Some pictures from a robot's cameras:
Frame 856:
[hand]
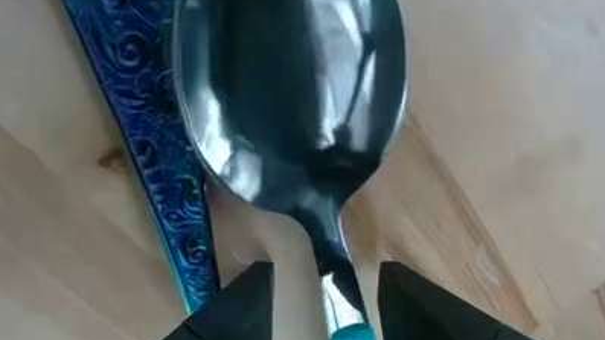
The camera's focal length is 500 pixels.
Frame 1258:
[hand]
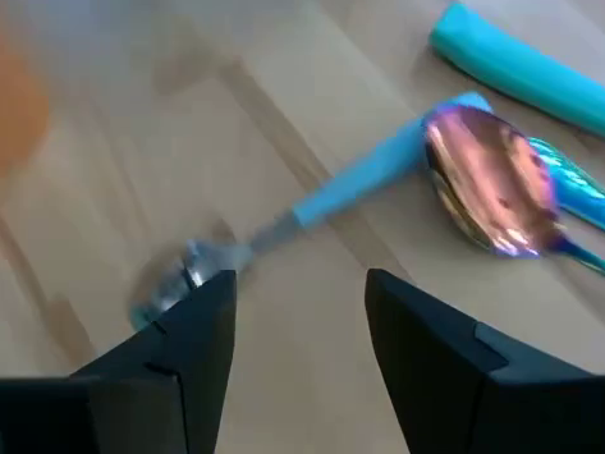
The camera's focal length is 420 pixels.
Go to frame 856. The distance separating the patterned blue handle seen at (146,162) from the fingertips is 4.9 cm.
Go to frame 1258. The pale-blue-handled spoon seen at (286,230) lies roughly 5.6 cm from the fingertips.
